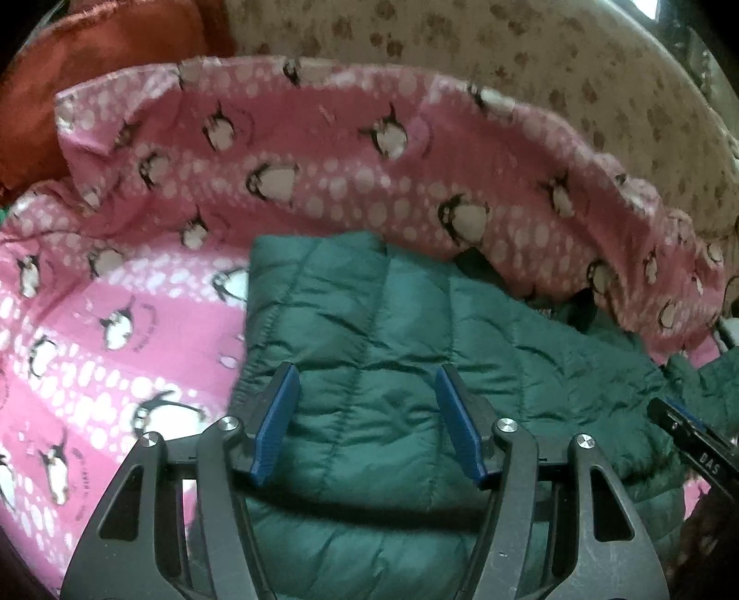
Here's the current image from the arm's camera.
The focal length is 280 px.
Operator: depth of the point at (174,414)
Robot: Approximately 135 millimetres.
Operator: Would you say the point at (477,315) sits under 200 millimetres away from the camera? Answer yes or no.
Robot: Yes.
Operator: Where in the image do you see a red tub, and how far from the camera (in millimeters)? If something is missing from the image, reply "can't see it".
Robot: can't see it
Operator: Is a round silver pin in the frame? Answer yes or no.
Robot: Yes.
